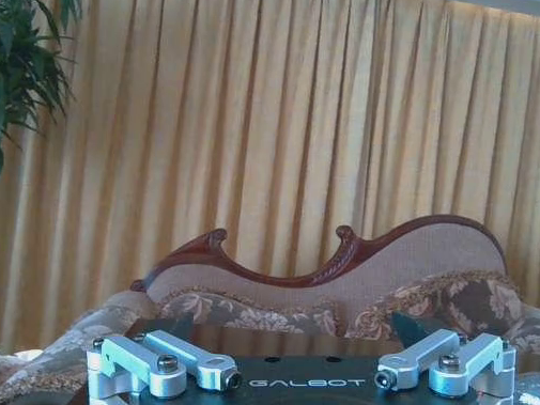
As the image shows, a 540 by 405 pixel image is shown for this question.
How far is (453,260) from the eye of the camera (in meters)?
1.836

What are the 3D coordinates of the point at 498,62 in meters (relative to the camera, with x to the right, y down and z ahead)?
(1.362, -0.833, 2.527)

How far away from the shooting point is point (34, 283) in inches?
85.72

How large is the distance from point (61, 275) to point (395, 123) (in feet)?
6.619

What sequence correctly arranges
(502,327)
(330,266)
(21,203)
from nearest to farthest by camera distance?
(502,327) → (330,266) → (21,203)

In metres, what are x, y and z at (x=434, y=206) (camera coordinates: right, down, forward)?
(0.959, 0.026, 2.450)

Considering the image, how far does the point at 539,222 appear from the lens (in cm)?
248.0

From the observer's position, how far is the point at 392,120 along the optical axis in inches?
96.56

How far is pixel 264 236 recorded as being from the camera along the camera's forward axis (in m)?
2.336

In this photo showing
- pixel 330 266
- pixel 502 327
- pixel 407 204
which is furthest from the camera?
pixel 407 204

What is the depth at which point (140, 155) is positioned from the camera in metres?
2.275

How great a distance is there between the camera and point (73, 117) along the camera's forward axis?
2.218 m

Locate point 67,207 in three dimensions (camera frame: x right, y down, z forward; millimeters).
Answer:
(-1054, 29, 2194)

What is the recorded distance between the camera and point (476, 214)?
8.149 ft

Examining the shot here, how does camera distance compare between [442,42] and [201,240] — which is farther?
[442,42]

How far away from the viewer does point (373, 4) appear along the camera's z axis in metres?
2.401

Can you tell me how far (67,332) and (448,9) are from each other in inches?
101.85

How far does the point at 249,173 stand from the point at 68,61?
1102 mm

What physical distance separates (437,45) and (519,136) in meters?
0.731

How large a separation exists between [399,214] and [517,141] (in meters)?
0.839

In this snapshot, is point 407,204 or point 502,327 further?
point 407,204

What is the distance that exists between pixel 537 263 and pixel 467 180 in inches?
25.32

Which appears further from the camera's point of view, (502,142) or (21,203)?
(502,142)
